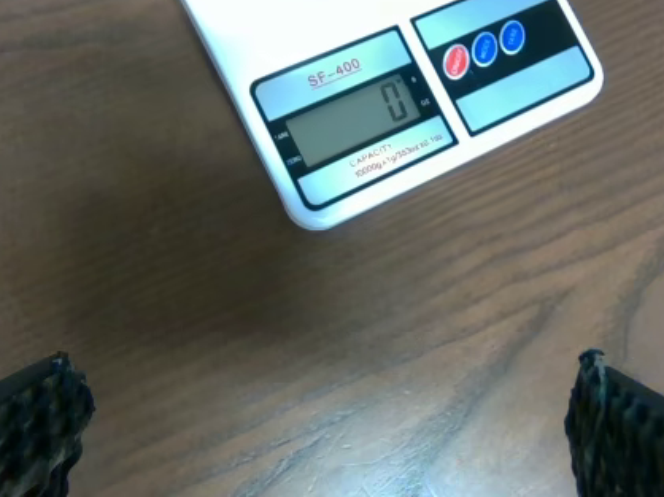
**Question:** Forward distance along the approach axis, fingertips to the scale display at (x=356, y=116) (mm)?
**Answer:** 127 millimetres from the fingertips.

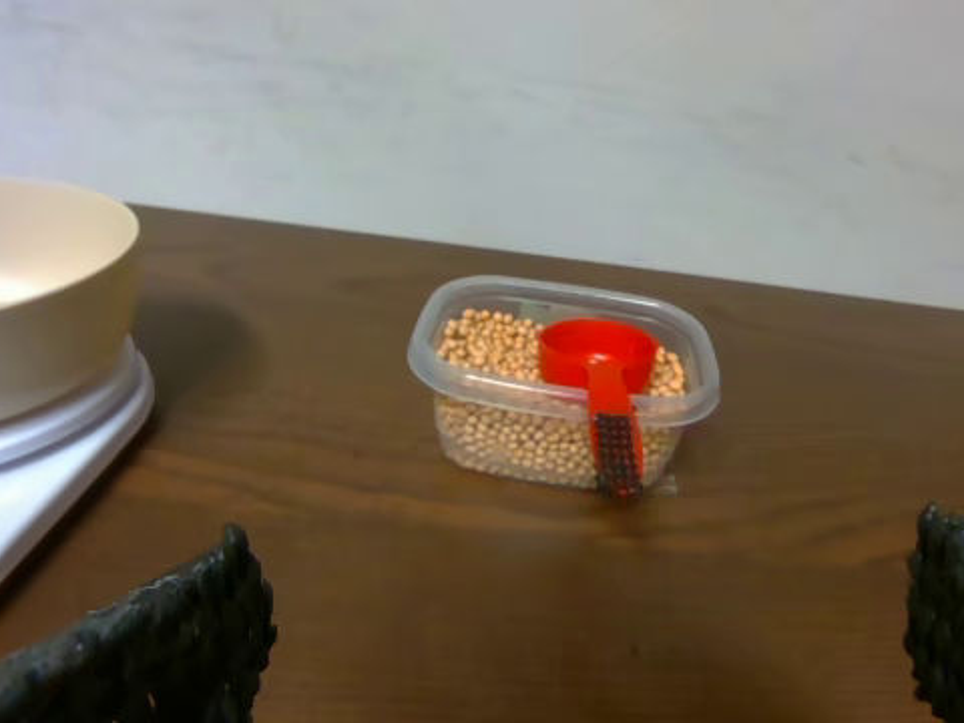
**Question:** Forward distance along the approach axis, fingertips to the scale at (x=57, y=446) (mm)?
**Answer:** 175 millimetres from the fingertips.

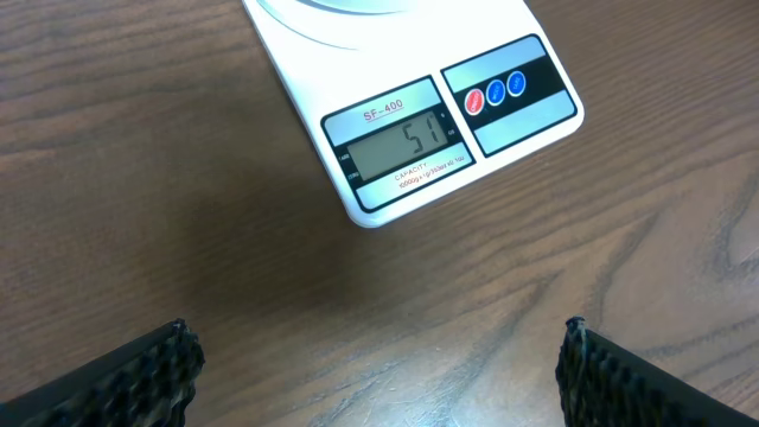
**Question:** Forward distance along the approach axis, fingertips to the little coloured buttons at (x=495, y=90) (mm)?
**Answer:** 153 millimetres from the fingertips.

